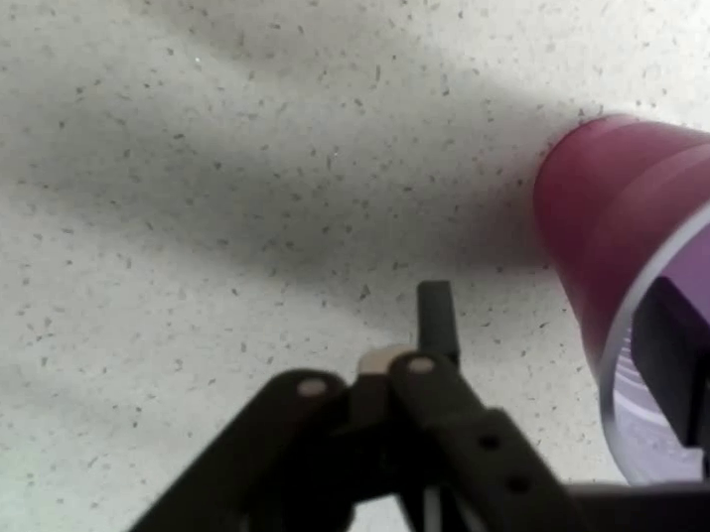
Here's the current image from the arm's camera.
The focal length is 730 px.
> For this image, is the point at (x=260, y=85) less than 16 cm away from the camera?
no
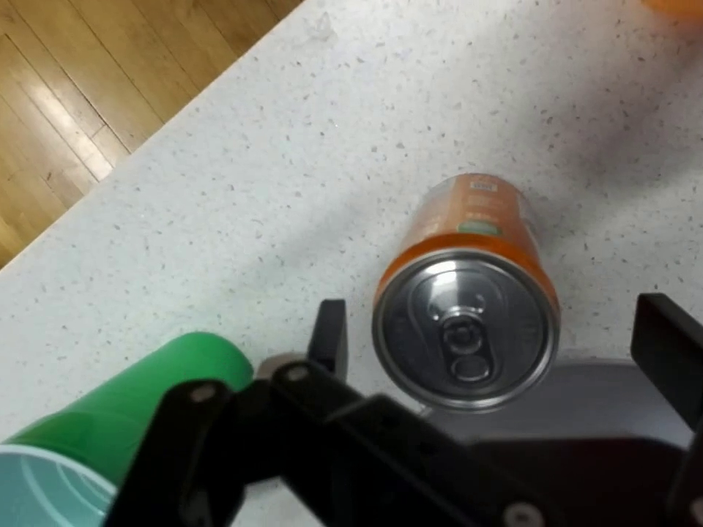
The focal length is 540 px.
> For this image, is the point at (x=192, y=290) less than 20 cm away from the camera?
no
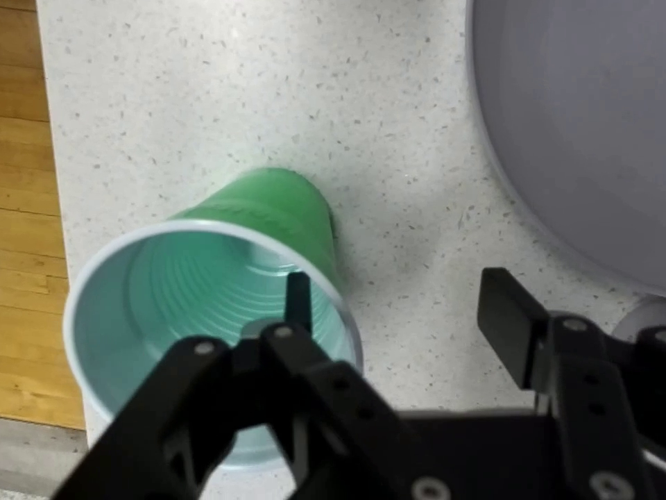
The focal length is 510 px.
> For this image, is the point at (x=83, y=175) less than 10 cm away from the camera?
no
